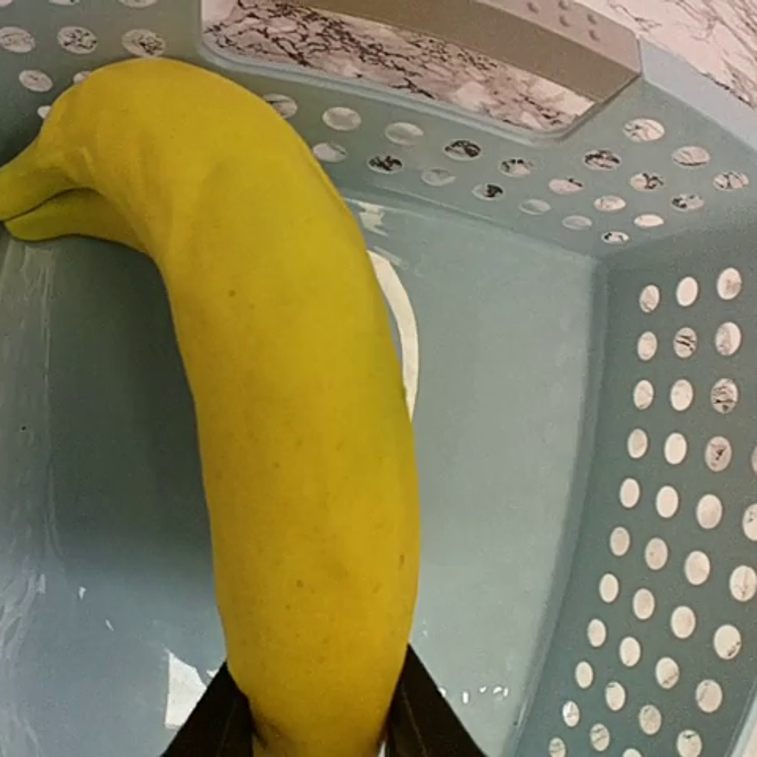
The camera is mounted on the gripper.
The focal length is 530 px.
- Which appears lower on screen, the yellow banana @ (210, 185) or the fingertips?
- the fingertips
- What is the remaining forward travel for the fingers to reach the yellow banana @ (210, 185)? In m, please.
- 0.014 metres
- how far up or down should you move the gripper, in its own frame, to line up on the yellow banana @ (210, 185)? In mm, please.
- up 84 millimetres
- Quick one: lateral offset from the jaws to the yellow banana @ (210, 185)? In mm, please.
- left 16 millimetres
